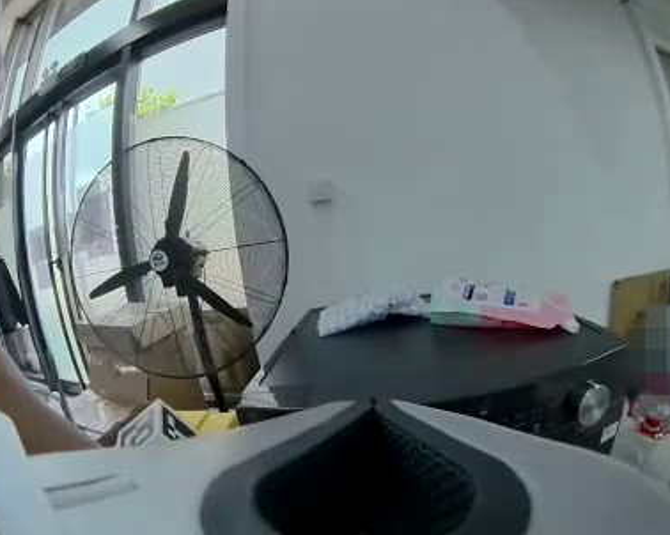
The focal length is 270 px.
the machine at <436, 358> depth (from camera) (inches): 14.5
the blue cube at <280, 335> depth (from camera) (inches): not visible
